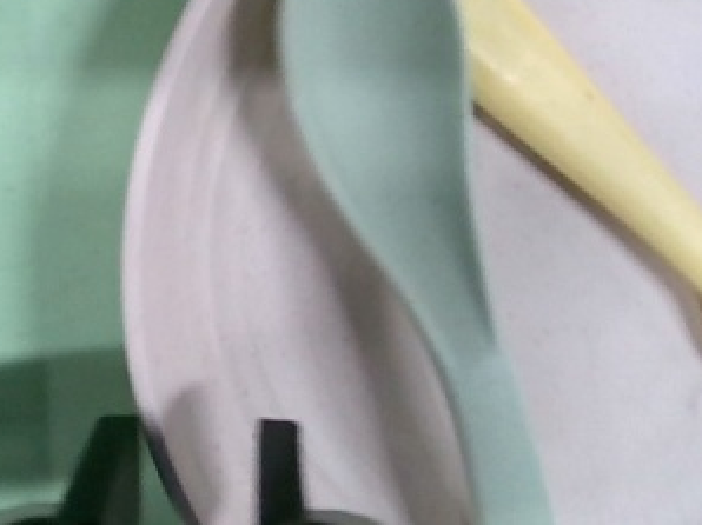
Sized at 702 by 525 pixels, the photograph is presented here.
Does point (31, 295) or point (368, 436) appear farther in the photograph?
point (368, 436)

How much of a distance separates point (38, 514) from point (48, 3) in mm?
85

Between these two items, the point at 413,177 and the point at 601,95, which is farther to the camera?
the point at 601,95

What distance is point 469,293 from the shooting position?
0.557ft

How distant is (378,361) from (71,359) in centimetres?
6.1

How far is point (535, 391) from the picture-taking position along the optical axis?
0.671 ft

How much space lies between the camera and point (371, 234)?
161 mm

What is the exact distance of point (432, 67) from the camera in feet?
0.50

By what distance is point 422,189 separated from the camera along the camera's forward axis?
0.527 feet

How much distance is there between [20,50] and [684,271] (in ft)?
0.48

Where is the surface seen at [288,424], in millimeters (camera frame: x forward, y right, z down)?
(165, -11, 28)

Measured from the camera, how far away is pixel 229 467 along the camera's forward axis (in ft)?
0.58

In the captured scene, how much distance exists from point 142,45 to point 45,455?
3.28 inches

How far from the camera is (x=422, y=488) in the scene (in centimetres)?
19.7

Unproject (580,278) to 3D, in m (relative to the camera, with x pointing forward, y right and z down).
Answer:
(0.203, 0.049, 0.003)

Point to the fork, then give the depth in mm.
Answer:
(625, 191), 191 mm

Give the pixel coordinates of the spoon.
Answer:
(404, 130)

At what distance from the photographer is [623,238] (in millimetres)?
204

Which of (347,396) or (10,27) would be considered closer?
(10,27)
